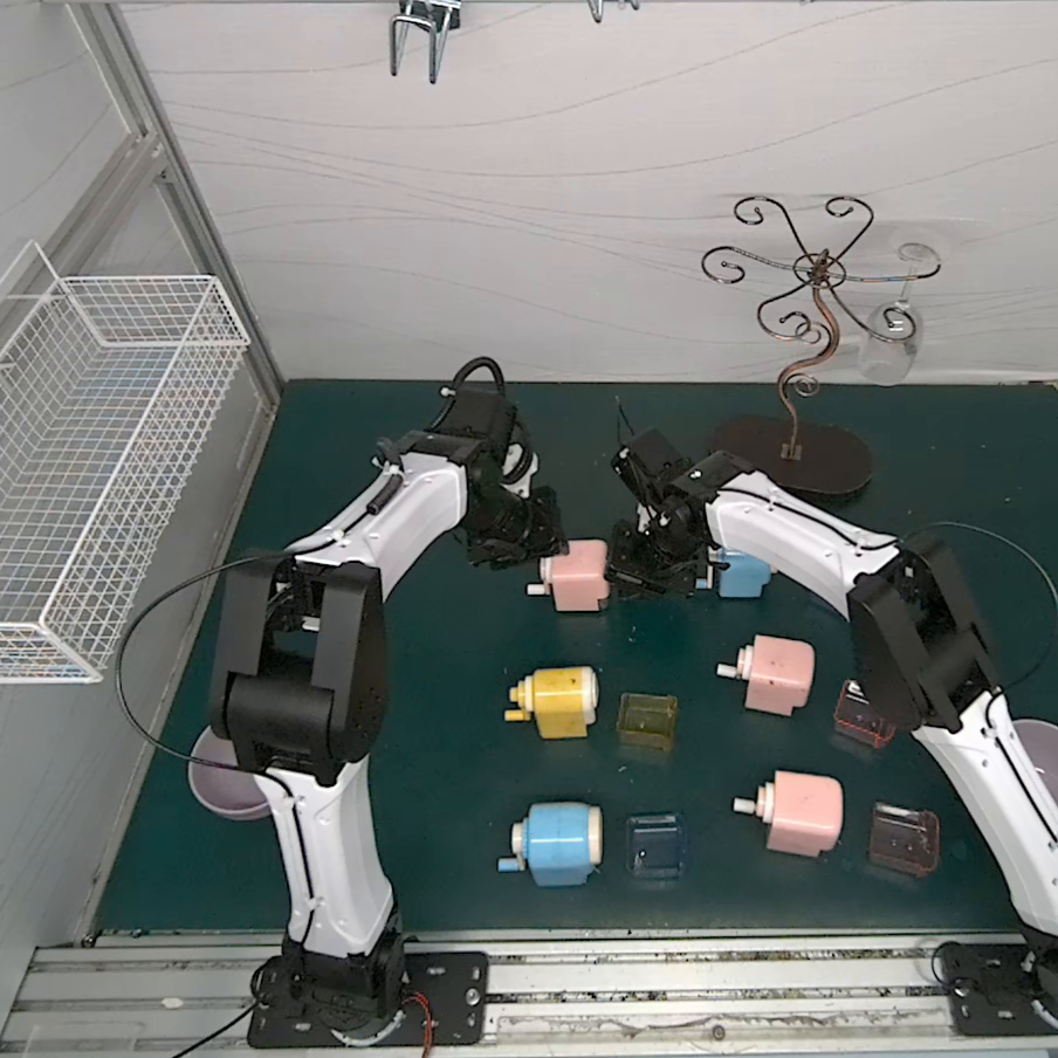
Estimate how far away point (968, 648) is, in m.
0.653
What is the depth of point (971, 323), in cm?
118.8
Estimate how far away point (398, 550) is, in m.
0.615
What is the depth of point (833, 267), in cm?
91.9
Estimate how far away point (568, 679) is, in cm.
86.0
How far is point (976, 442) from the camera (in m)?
1.175
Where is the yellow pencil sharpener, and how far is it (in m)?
(562, 702), 0.856 m
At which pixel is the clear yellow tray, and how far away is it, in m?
(648, 723), 0.916 m
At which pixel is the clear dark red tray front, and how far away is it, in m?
(905, 840), 0.834 m
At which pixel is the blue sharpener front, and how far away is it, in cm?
(560, 843), 75.9 cm
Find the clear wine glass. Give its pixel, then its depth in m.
(885, 356), 1.028 m
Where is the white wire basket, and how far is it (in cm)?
(101, 406), 77.9 cm
